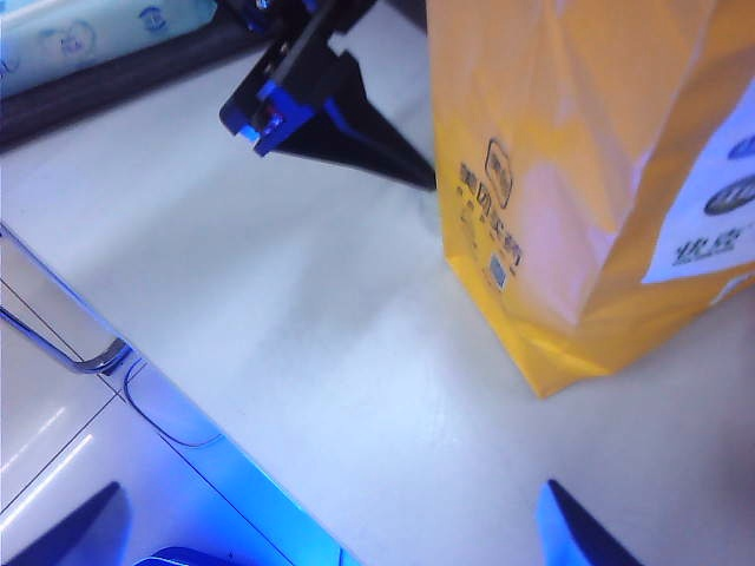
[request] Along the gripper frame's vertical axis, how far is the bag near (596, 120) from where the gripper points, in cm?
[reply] Go 5.0cm up.
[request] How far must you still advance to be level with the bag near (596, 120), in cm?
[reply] Roughly 5.9cm.
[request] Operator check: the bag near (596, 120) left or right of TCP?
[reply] Right, I think.
